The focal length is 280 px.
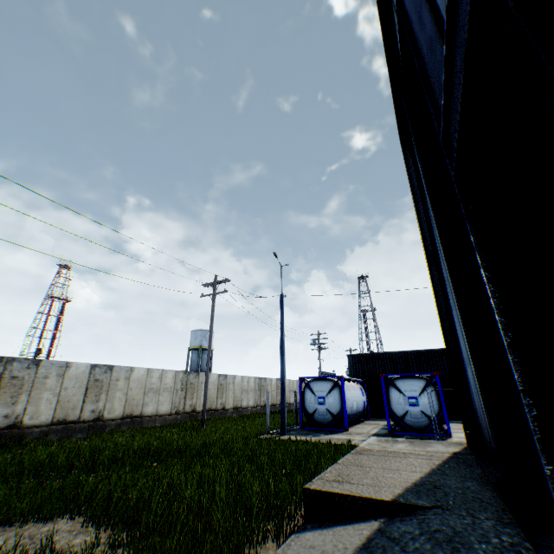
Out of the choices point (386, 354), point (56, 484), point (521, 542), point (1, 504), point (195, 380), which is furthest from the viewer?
point (386, 354)

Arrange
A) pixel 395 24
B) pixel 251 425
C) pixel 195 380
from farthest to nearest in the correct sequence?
pixel 195 380, pixel 251 425, pixel 395 24

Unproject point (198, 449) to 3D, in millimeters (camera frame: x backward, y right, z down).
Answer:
(-9766, -2762, 6088)

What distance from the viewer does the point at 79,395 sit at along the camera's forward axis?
14.5 meters

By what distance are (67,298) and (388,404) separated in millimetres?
87861

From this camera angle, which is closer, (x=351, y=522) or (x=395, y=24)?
(x=351, y=522)

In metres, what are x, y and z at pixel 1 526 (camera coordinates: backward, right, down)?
(-5.12, -5.10, 4.62)

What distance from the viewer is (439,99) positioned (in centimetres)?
411

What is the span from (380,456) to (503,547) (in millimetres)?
4645

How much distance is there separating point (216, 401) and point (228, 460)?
53.0ft

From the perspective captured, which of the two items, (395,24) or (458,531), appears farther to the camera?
(395,24)

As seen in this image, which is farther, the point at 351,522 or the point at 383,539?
the point at 351,522

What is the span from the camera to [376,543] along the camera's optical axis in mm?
3492

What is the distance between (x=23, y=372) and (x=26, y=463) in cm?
533

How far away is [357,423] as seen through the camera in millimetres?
19562

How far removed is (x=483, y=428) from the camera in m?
7.38

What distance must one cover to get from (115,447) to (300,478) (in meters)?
7.33

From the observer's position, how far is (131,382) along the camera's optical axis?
1712cm

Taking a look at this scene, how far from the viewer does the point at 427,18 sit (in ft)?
12.6

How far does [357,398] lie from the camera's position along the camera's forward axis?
63.1 feet

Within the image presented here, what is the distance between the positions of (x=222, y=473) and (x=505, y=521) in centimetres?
553

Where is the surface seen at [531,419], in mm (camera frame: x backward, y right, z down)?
(-2709, 2485, 1393)

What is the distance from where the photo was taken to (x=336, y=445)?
1077 centimetres
